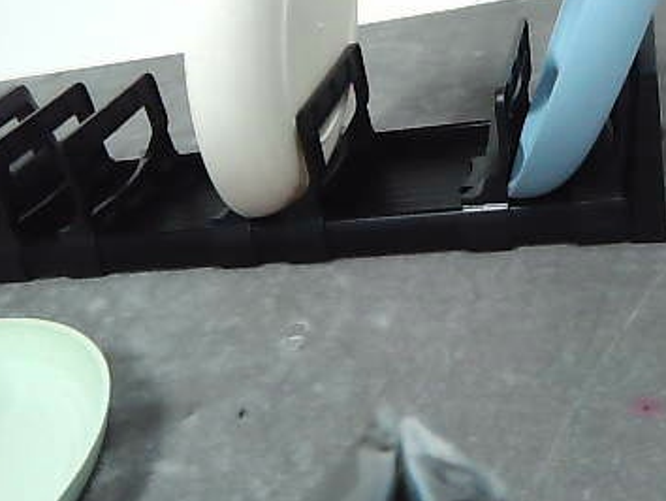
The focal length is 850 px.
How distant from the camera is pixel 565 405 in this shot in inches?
11.86

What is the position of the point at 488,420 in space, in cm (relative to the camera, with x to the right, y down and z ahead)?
(5.7, 6.2, 30.6)

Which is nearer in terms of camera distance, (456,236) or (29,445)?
(29,445)

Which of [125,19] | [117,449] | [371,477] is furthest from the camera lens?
[125,19]

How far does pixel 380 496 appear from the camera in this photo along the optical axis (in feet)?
0.336

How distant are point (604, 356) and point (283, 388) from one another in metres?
0.131

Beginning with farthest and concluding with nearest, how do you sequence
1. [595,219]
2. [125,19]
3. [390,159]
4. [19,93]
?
[125,19], [19,93], [390,159], [595,219]

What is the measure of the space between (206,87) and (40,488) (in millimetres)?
173

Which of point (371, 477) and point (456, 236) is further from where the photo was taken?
point (456, 236)

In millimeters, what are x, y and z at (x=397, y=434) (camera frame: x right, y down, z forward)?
(9, 27, 123)

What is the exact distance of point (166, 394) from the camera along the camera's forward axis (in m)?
0.374

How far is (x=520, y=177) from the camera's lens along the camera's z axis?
37.5 centimetres

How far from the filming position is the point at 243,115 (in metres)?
0.376

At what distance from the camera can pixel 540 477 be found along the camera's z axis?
27.7cm

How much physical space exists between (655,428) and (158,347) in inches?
9.07

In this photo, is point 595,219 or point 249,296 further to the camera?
point 249,296

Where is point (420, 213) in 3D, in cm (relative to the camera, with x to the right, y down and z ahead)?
(4.3, -1.8, 41.4)

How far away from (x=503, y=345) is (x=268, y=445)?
102 mm

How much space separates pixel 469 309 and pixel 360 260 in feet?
0.261

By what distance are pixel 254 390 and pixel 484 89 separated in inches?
12.32

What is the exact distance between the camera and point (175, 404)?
0.366 metres

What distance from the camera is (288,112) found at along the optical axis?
399 millimetres

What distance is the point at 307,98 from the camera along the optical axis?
0.422m
